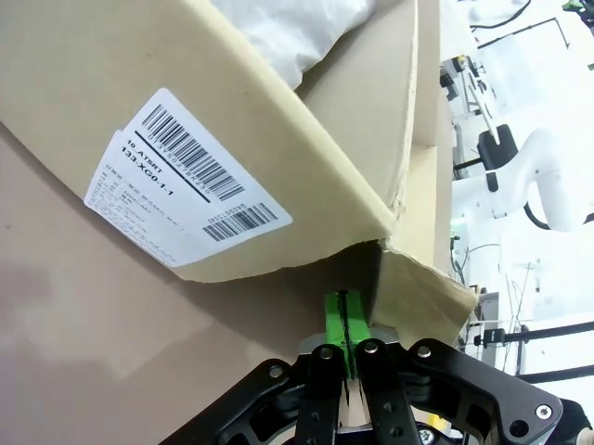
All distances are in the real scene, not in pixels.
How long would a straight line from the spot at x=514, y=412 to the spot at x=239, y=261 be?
3.9in

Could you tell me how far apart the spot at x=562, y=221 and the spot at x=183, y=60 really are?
33.2in

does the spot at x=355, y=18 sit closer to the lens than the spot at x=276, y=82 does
no

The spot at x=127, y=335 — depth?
5.5in

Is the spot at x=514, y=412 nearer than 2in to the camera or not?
no

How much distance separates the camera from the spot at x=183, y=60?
2.4in

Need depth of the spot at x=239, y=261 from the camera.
4.6in

